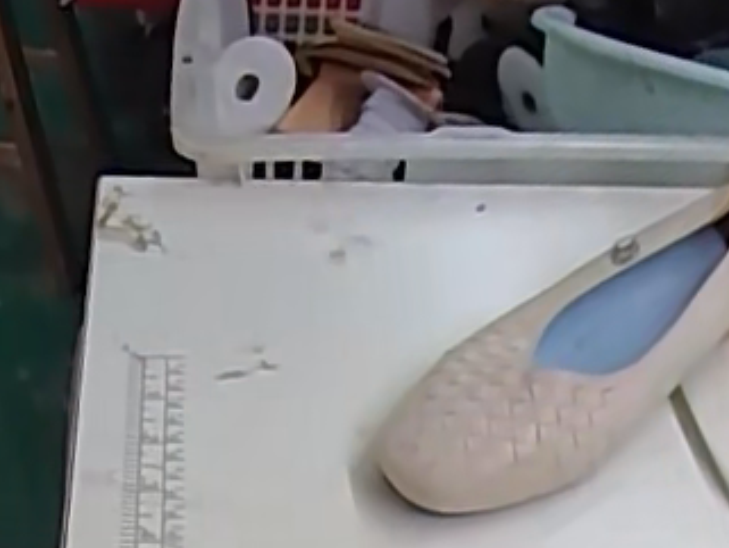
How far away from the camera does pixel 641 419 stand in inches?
21.04

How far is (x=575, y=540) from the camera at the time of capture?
1.637 ft

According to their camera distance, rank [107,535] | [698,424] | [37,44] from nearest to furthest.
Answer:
[107,535] < [698,424] < [37,44]

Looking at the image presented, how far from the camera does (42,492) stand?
4.846 feet

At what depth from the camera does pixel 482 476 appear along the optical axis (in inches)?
19.49

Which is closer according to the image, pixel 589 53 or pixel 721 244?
pixel 721 244

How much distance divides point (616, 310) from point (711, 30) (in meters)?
0.30

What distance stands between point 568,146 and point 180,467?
0.899 ft

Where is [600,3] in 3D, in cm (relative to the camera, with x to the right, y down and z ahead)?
(14.9, -17.1, 82.7)

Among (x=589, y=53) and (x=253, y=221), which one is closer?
(x=253, y=221)

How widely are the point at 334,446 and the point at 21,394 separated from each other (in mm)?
1123

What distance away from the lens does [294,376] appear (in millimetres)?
560

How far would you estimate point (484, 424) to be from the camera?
0.50 meters

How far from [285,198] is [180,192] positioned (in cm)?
5.4

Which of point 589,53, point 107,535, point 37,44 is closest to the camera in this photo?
point 107,535

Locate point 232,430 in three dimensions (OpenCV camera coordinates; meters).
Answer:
(-0.056, 0.066, 0.528)

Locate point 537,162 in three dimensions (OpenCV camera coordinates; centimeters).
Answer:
(8.8, -5.7, 66.1)

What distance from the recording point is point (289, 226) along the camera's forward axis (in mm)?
639

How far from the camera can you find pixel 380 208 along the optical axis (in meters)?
0.65

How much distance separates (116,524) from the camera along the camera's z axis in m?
0.49

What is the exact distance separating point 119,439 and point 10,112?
1.09 m

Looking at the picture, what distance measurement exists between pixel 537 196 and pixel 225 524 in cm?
26.7

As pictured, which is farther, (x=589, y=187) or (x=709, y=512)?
(x=589, y=187)
